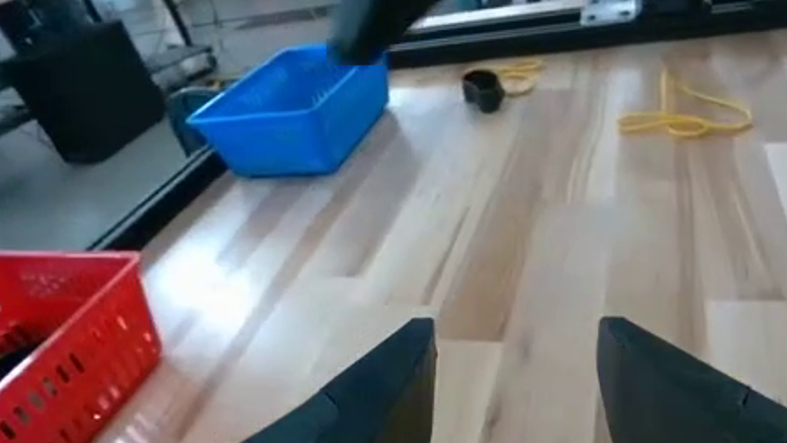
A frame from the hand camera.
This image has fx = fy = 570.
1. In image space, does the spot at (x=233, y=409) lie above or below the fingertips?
below
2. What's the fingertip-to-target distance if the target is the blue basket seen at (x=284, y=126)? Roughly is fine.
about 342 mm
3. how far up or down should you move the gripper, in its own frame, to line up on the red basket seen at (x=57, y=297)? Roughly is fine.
73 mm down
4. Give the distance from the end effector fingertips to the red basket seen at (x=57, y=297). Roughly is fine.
about 301 mm
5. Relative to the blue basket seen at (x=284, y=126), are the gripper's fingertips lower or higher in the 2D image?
lower
